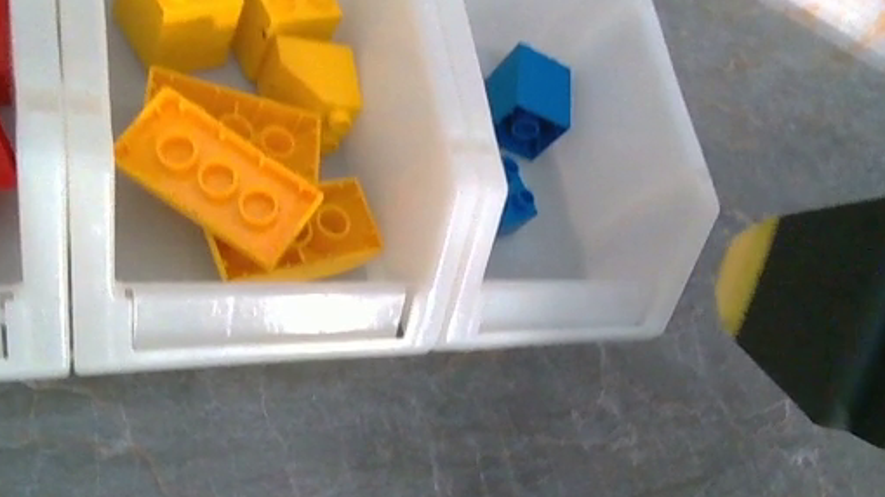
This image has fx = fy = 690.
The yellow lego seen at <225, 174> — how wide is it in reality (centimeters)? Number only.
3.2
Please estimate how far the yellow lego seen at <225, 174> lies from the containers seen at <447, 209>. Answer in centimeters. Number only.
7.6
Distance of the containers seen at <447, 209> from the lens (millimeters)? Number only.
225
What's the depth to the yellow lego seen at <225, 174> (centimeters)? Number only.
23.1
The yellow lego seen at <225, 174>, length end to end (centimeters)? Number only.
6.4
